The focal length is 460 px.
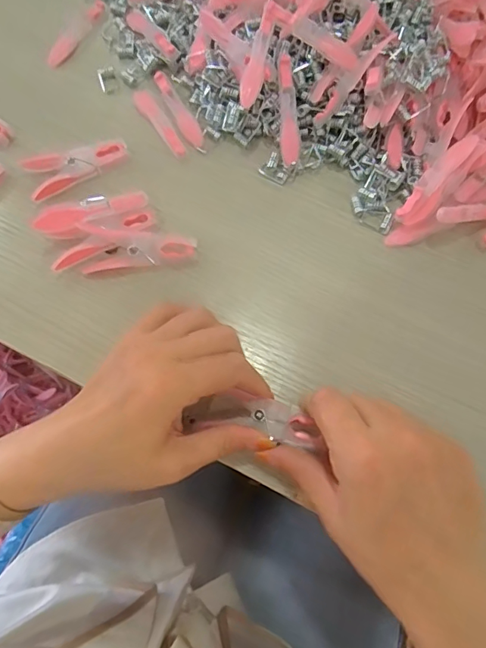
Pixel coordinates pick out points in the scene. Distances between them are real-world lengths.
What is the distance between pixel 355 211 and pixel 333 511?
21.4 centimetres

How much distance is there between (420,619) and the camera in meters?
0.20

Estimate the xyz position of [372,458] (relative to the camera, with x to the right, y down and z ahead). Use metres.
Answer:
(0.059, 0.062, 0.212)

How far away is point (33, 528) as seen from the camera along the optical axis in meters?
0.45

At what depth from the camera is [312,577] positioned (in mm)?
426

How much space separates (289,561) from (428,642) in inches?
10.01

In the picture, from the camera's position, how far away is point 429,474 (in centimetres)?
21.7

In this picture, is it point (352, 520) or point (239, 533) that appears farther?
point (239, 533)

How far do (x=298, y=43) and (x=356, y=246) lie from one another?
0.534 ft

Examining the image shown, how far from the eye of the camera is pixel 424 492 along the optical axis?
0.21 metres

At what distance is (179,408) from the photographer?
24.2cm

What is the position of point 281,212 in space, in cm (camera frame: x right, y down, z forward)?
(2.9, -8.3, 34.6)

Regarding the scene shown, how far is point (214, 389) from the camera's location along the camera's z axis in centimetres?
24.8

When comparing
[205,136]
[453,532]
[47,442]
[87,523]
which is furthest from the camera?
[87,523]

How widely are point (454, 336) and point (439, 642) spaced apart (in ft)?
0.61

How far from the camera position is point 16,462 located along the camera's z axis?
0.25 meters

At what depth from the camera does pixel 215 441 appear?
0.26 meters

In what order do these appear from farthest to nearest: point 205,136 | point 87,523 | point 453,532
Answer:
point 87,523 > point 205,136 > point 453,532

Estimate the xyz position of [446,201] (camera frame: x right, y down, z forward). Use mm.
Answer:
(148, -89, 334)

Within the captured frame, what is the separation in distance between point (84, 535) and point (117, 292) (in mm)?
246

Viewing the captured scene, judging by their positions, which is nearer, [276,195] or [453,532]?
[453,532]

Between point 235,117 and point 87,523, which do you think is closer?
point 235,117

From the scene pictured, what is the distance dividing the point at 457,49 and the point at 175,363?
0.33 m
